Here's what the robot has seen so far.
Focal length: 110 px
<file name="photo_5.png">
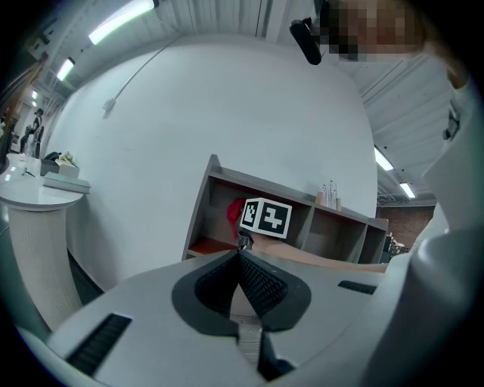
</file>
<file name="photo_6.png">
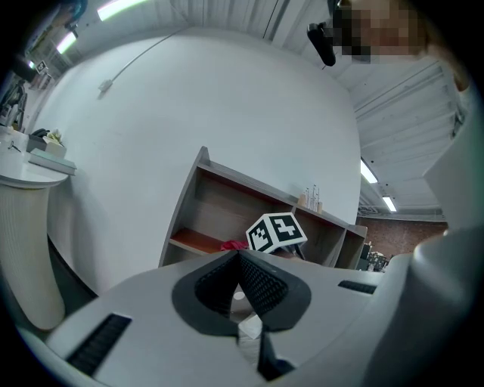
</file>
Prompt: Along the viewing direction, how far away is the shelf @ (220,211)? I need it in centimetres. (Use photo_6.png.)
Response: Around 40.9 cm.

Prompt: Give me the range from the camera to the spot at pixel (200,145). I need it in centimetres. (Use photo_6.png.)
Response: Roughly 42.2 cm.

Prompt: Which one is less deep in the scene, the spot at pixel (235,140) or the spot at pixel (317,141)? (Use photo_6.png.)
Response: The closer one is the spot at pixel (235,140).

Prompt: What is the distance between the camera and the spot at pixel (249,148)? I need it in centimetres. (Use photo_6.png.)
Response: Somewhere near 45.8 cm.

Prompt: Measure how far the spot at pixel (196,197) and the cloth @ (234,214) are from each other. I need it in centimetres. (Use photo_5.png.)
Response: ~16.2 cm

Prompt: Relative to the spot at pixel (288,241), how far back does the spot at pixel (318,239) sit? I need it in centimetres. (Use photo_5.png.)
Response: by 6.7 cm

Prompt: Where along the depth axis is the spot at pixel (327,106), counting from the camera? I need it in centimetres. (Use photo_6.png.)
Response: 60.8 cm or so.

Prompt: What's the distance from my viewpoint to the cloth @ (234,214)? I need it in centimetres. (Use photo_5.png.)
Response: Maybe 37.5 cm.

